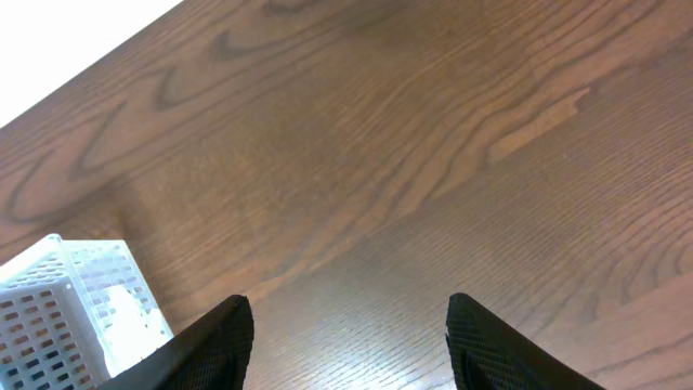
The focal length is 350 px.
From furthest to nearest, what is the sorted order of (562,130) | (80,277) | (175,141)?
(175,141), (562,130), (80,277)

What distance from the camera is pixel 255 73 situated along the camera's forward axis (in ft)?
1.30

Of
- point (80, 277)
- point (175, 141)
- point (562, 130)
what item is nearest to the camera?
point (80, 277)

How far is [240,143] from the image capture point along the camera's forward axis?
39.6cm

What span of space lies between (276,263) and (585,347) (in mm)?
320

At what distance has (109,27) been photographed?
39.2 cm

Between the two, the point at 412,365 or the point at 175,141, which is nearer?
the point at 412,365

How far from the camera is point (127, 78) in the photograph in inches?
16.51

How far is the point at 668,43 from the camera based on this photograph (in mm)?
338

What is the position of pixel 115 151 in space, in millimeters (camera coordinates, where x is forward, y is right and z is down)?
(418, -273, -51)

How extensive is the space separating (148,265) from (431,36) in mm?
407

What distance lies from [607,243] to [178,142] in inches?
18.40

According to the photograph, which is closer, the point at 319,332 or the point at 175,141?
the point at 319,332

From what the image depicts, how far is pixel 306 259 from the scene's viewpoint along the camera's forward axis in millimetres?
380

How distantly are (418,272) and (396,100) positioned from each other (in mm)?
182

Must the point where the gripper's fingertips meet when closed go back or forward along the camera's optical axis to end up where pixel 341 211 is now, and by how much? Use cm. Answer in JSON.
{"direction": "forward", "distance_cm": 28.2}

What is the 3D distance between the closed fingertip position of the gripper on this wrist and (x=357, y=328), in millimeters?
295

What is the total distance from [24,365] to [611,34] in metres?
0.67

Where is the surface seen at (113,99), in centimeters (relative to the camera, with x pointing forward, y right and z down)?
(42.1, -27.8, -11.4)

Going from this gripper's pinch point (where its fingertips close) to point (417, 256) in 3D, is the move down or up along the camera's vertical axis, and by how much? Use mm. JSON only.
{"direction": "down", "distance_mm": 30}

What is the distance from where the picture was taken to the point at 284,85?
0.39 meters

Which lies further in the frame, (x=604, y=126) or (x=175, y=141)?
(x=175, y=141)

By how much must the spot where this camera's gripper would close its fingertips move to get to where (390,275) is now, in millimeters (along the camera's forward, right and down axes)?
(272, 49, 51)

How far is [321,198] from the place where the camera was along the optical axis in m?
0.38

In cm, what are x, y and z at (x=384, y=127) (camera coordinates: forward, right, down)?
(37.4, 4.4, -7.0)

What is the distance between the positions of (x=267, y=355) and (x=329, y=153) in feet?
0.76

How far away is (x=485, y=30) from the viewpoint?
0.36m
